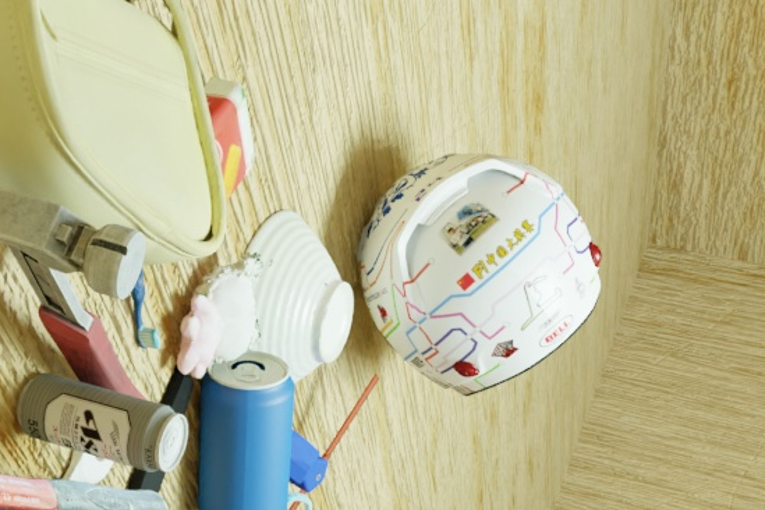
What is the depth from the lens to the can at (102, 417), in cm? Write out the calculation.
Edges: (17, 400), (186, 446)
Real span across the line of sight ≈ 11.3 cm
Span in the image = sqrt((186 - 17)^2 + (446 - 400)^2) = 175 px
Focal length ≈ 1280 px
Depth = focal length * real span / span in the image = 1280 * 11.3 / 175 = 82.7 cm
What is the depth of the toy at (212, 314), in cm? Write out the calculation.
Edges: (249, 250), (178, 371)
Real span across the line of sight ≈ 11.2 cm
Span in the image = sqrt((249 - 178)^2 + (371 - 250)^2) = 140 px
Depth = focal length * real span / span in the image = 1280 * 11.2 / 140 = 102.4 cm
